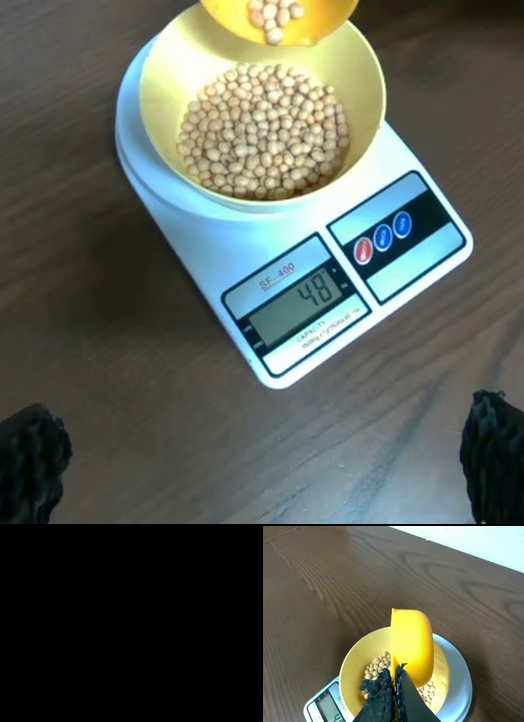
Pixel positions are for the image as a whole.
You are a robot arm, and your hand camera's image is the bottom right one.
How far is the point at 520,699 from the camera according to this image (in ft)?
0.77

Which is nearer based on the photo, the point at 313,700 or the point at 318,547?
the point at 313,700

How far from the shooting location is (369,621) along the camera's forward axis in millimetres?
354

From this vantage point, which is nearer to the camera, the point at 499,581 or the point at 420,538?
the point at 499,581

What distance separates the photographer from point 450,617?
335mm

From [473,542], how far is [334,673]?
1.386ft

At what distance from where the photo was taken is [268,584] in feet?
1.60

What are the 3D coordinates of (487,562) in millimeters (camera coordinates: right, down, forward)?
(224, -145, 422)

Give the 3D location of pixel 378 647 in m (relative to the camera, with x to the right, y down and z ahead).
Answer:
(-0.021, 0.032, 0.242)

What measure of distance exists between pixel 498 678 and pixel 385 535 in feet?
1.74

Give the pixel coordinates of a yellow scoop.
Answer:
(412, 644)

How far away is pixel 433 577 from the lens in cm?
41.3

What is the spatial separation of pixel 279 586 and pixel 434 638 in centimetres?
44.8

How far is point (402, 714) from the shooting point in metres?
0.06

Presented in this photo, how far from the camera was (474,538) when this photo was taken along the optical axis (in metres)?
0.42

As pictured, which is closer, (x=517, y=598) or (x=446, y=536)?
(x=517, y=598)

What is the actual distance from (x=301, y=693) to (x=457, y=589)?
35.5cm

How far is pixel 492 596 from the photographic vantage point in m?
0.35
